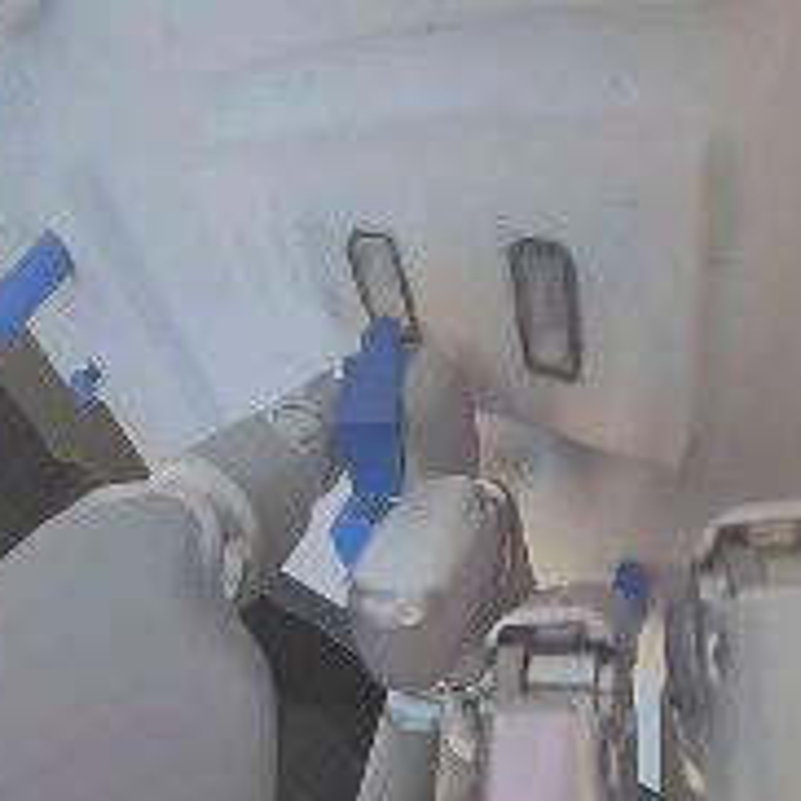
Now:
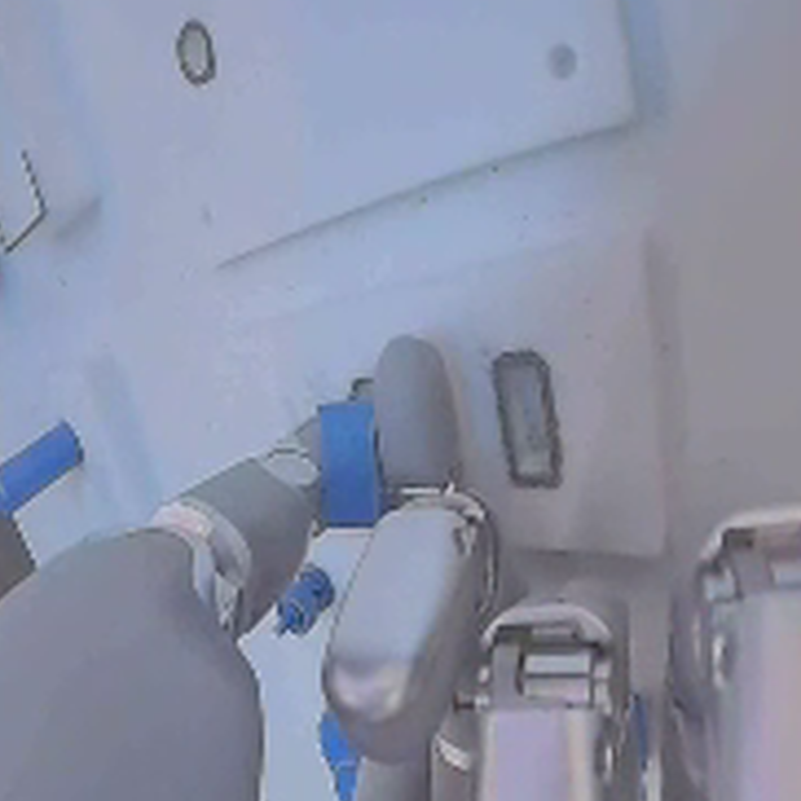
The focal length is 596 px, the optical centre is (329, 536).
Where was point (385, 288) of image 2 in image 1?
[384, 130]
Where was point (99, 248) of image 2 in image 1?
[59, 52]
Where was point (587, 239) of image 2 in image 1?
[637, 125]
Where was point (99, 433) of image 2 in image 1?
[87, 243]
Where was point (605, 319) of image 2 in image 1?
[649, 225]
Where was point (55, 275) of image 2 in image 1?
[17, 77]
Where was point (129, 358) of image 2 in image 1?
[108, 165]
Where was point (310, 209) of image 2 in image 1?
[290, 35]
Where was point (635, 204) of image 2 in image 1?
[704, 95]
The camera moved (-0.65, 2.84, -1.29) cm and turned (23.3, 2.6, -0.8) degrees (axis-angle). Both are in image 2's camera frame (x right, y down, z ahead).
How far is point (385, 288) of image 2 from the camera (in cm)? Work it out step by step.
Match in image 1: (384, 130)
Lens distortion: too large to triangulate
Estimated depth ≈ 12.4 cm
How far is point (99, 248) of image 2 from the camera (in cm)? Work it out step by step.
Match in image 1: (59, 52)
Lens distortion: too large to triangulate
Estimated depth ≈ 18.3 cm
